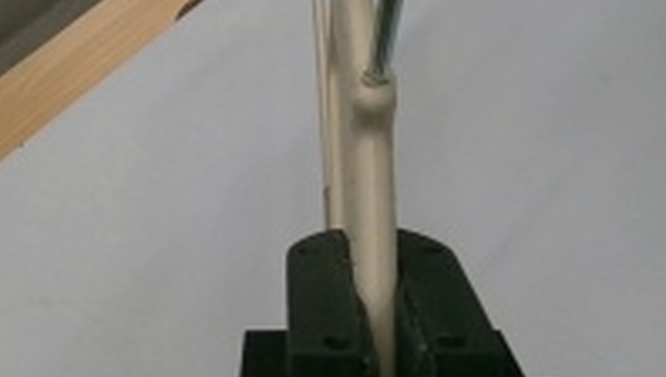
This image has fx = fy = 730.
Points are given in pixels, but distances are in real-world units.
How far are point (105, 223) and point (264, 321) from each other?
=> 9.7 cm
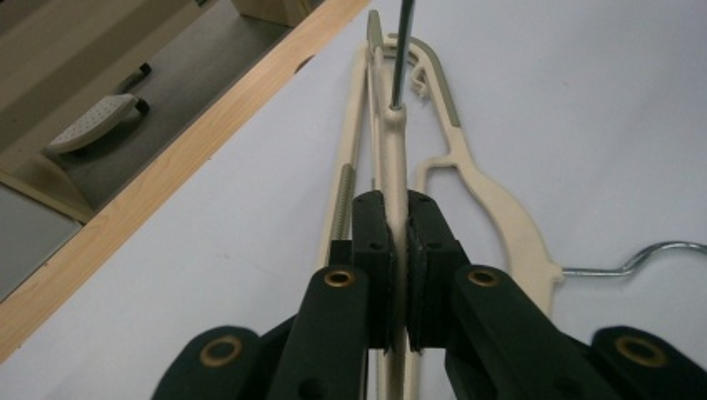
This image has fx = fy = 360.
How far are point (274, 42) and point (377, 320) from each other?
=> 171.2 cm
